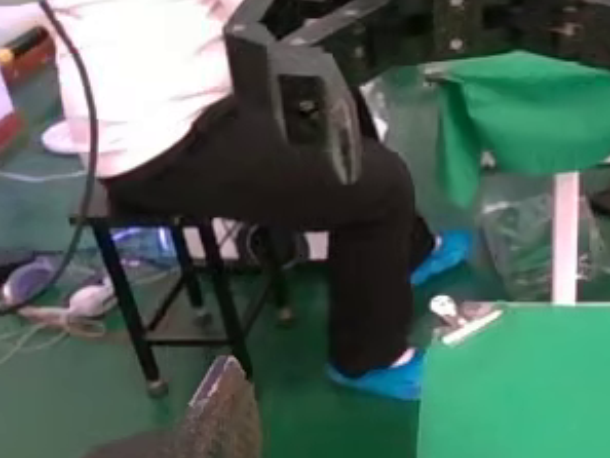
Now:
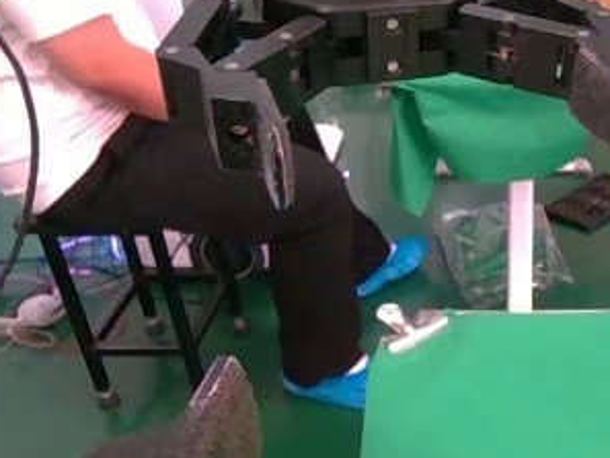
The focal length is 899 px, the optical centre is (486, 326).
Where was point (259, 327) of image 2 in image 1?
[308, 318]
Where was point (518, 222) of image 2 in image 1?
[563, 214]
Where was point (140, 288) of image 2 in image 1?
[189, 279]
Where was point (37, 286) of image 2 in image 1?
[89, 277]
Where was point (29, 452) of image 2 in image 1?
[82, 440]
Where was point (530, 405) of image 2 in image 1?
[586, 399]
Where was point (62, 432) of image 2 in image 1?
[113, 420]
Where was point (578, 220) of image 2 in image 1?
out of view
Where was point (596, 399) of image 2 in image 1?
out of view
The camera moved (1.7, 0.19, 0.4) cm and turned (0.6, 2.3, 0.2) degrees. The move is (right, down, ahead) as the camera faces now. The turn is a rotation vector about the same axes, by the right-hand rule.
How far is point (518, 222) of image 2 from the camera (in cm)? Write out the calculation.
Match in image 1: (563, 214)
Lens distortion: small
With the camera's turn undone = (563, 214) rotated by (-0.6, -2.3, -0.2) degrees = (526, 224)
Disparity in x = 526 - 518 = 8 px, too small to triangulate
Depth: about 211.2 cm
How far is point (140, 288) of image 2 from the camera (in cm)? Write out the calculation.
Match in image 1: (189, 279)
Lens distortion: small
With the camera's turn undone = (189, 279) rotated by (-0.6, -2.3, -0.2) degrees = (148, 289)
Disparity in x = 148 - 140 = 8 px, too small to triangulate
Depth: about 233.6 cm
